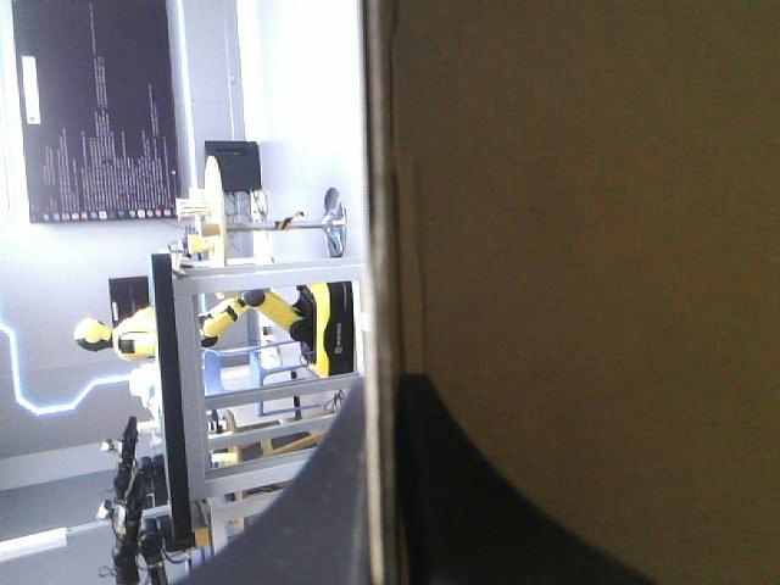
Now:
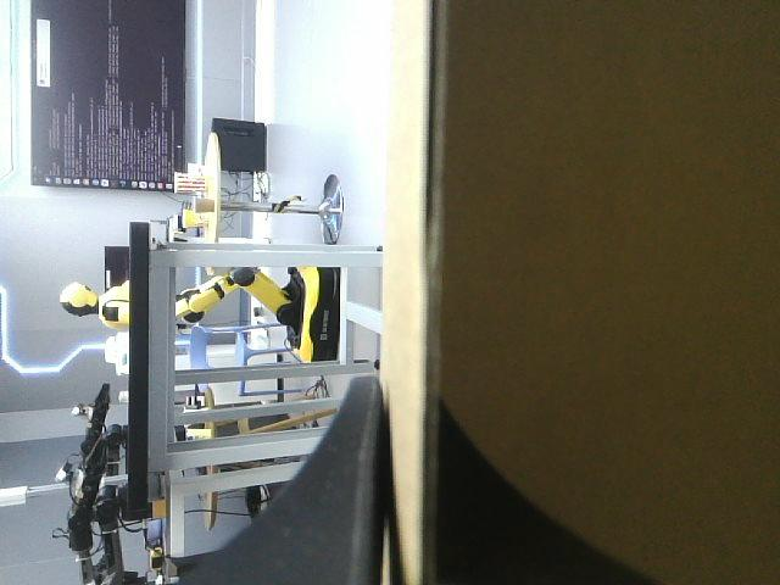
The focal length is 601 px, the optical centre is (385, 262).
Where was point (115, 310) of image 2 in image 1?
[130, 342]
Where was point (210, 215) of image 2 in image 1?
[216, 238]
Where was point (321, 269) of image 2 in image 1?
[330, 284]
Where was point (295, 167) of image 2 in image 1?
[293, 183]
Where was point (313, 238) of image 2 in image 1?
[318, 253]
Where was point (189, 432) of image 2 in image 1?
[214, 457]
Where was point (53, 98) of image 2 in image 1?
[43, 134]
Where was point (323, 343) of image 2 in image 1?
[338, 356]
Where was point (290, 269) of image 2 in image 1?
[299, 286]
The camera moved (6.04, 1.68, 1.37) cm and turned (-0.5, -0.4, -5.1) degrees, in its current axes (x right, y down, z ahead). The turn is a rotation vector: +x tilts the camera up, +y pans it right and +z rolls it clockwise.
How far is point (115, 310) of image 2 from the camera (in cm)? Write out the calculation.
Same point in image 1: (130, 342)
Lens distortion: small
With the camera's turn undone = (130, 342) rotated by (0.5, 0.4, 5.1) degrees = (129, 314)
Parallax in x = 129 - 115 = 14 px
Pixels from centre = 129 - 385 = -256 px
Depth = (focal length * move right - pixels from centre * move ahead) / parallax = (601 * 6.04 - (-256) * 1.37) / 14 = (3630.04 - (-350.72)) / 14 = 3980.76 / 14 = 284.3 cm
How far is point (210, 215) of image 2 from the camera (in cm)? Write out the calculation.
Same point in image 1: (216, 238)
Lens distortion: small
With the camera's turn undone = (216, 238) rotated by (0.5, 0.4, 5.1) degrees = (223, 218)
Parallax in x = 223 - 210 = 13 px
Pixels from centre = 223 - 385 = -162 px
Depth = (focal length * move right - pixels from centre * move ahead) / parallax = (601 * 6.04 - (-162) * 1.37) / 13 = (3630.04 - (-221.94)) / 13 = 3851.98 / 13 = 296.3 cm
